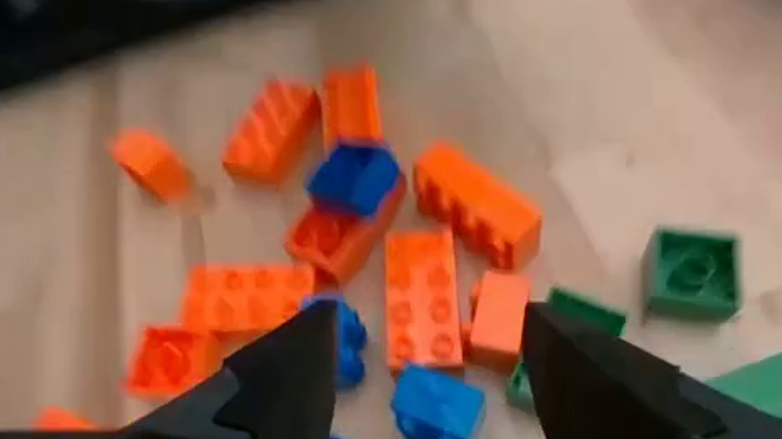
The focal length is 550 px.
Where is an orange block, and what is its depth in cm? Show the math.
Pixel: (463, 197)
Endpoints: (415, 163), (535, 250)
Size in the image = √((535 - 415)² + (250 - 163)²) = 148 px
Physical size ≈ 6.8 cm
Distance = focal length · physical size / size in the image = 550 · 6.8 / 148 = 25.3 cm
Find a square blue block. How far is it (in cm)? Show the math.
Pixel: (352, 182)
Endpoints: (333, 207), (376, 147)
Size in the image = √((376 - 333)² + (207 - 147)²) = 74 px
Physical size ≈ 3.4 cm
Distance = focal length · physical size / size in the image = 550 · 3.4 / 74 = 25.3 cm
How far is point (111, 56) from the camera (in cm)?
39.7
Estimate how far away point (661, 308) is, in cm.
22.8
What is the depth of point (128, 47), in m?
0.394
